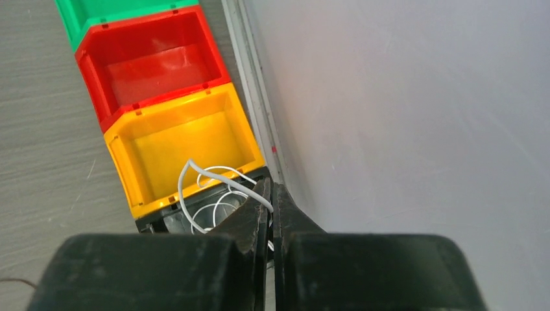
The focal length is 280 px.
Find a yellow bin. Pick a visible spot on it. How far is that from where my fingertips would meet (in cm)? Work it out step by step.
Where the fingertips would meet: at (270, 188), depth ≈ 14.9 cm
Yellow bin: at (193, 127), depth ≈ 43.0 cm
Ahead = object depth − fingertip depth = 43.0 − 14.9 = 28.1 cm
Right of the fingertips ≈ -12.4 cm
Down from the fingertips ≈ -6.1 cm
Distance = √(ahead² + right² + down²) = √(28.1² + (-12.4)² + (-6.1)²) = 31.3 cm
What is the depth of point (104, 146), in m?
0.400
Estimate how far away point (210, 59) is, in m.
0.402
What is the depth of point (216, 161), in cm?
42.8
